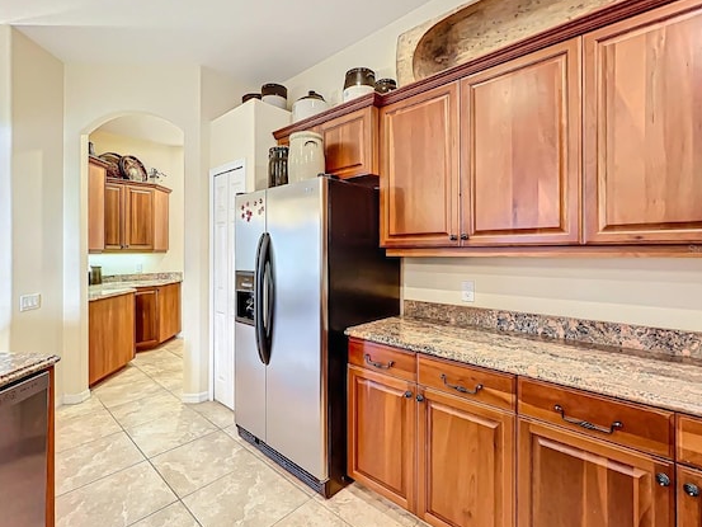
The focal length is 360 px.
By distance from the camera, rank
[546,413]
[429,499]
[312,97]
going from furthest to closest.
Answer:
[312,97], [429,499], [546,413]

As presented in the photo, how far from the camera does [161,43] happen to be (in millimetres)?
2810

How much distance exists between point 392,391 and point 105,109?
3.44 metres

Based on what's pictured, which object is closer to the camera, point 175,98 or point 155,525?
point 155,525

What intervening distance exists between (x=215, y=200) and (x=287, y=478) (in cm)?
228

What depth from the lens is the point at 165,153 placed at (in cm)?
556

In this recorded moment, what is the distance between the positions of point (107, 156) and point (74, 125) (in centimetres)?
185

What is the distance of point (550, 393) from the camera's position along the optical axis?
1430 mm

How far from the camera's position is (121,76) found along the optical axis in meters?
3.16

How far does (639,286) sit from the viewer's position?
1.74 m

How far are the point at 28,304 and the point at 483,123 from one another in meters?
3.54

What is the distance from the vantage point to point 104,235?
435 centimetres

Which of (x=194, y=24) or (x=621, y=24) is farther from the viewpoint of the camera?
(x=194, y=24)

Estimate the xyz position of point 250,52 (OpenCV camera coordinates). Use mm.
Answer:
(-869, -1818, 2992)

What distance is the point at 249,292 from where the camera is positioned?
258 cm

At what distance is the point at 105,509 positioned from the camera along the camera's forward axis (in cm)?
194

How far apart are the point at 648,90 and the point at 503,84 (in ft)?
1.89

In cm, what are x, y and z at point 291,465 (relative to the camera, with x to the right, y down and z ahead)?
(-38, 126, 230)

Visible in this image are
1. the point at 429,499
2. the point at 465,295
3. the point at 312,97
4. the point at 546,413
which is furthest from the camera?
the point at 312,97

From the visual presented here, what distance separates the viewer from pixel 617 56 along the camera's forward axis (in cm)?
148

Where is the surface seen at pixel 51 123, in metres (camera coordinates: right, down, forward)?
(-2.58, -1.20, 2.94)

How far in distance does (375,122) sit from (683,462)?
206cm

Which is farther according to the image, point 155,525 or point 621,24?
point 155,525
